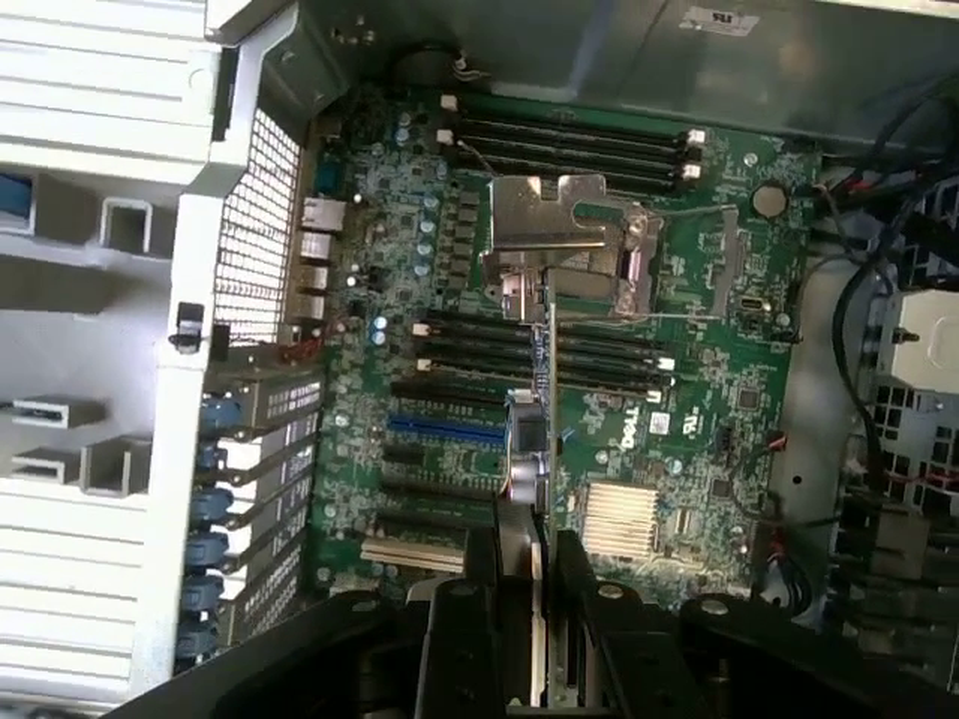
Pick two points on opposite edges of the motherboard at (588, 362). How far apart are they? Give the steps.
True size ≈ 28.6 cm
Endpoints: (324, 335), (784, 383)
Size in pixels = √((784 - 324)² + (383 - 335)²) = 462 px
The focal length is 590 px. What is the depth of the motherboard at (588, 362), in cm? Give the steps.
Depth = focal length × true size / size in pixels = 590 × 28.6 / 462 = 36.5 cm
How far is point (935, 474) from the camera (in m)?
0.309
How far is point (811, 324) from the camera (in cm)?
36.4
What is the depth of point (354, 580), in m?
0.371
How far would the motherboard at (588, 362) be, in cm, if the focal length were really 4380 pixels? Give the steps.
Depth = focal length × true size / size in pixels = 4380 × 28.6 / 462 = 271.1 cm
